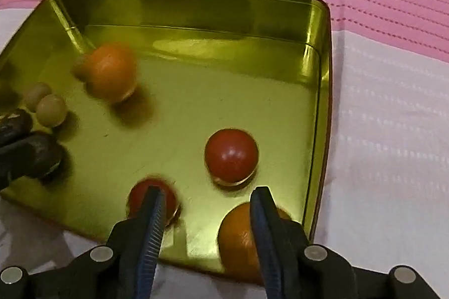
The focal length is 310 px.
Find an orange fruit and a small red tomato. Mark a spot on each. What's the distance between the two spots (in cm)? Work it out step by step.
Orange fruit: pixel (110, 67), depth ~ 19.4 cm
Small red tomato: pixel (232, 150), depth ~ 16.4 cm
Offset across the image ~ 9.2 cm
Depth offset = 19.4 - 16.4 = 3.0 cm
Distance = sqrt(offset across the image**2 + depth offset**2) = sqrt(9.2**2 + 3.0**2) = 9.7 cm
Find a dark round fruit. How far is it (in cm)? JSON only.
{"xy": [8, 127], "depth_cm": 18.3}
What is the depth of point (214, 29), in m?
0.244
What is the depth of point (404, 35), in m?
0.226
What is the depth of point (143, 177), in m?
0.190
